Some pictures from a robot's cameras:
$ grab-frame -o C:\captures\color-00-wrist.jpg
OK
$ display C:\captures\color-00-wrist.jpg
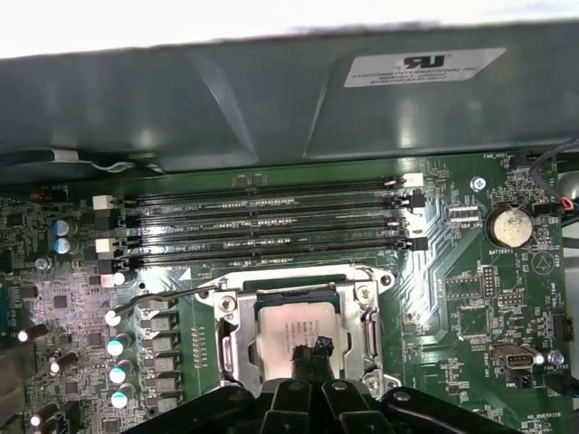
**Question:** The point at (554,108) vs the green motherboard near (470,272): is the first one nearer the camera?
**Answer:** yes

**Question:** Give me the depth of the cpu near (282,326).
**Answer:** 17.9 centimeters

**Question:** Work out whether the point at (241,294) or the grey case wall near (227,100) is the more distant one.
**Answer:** the point at (241,294)

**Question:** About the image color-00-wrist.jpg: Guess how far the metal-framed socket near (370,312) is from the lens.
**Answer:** 18.3 centimeters

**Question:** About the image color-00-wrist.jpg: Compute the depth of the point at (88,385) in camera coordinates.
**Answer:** 18.7 centimeters

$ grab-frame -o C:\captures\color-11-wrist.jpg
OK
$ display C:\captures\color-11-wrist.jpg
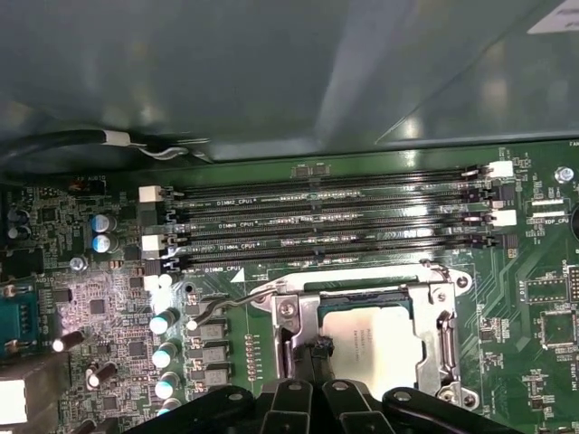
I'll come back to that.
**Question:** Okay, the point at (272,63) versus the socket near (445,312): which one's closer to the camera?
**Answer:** the point at (272,63)

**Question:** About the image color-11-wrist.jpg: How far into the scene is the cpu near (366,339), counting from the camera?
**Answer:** 16.0 centimeters

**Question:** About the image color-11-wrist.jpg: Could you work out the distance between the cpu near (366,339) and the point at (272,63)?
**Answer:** 12.6 centimeters

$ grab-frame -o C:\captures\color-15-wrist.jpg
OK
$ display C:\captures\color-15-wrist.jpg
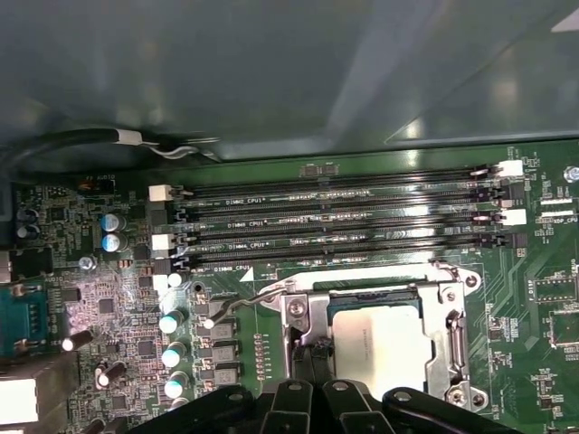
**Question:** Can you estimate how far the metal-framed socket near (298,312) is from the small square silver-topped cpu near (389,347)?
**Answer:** 4.3 centimeters

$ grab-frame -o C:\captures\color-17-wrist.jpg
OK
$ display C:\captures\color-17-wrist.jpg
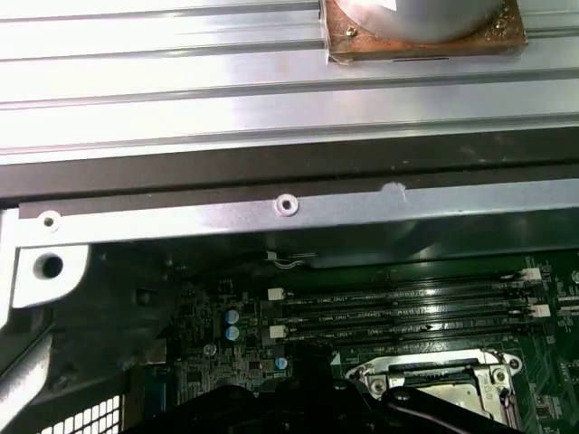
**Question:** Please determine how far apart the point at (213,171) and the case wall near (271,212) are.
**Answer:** 1.6 centimeters

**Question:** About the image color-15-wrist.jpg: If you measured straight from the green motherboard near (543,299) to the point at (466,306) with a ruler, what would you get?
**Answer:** 3.7 centimeters

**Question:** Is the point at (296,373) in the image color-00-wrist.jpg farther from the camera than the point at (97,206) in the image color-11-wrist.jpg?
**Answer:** no

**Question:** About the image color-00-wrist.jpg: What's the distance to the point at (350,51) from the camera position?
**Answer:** 6.8 centimeters

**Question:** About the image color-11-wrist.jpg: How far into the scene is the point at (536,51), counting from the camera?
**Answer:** 7.4 centimeters

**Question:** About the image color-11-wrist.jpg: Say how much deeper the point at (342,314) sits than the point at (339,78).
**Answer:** 7.4 centimeters

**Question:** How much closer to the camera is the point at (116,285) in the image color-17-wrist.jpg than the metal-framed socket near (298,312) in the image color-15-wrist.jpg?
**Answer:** 4.7 centimeters

